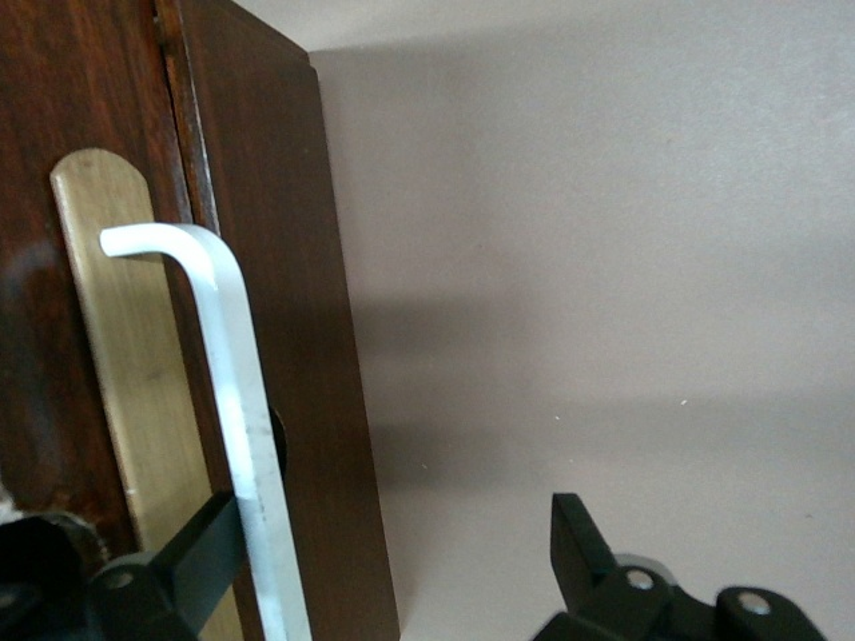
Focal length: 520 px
<question>How far do I shift left or right to line up with the white bar at (247, 454)? Give it in metres. Positive means right.</question>
<answer>-0.037</answer>
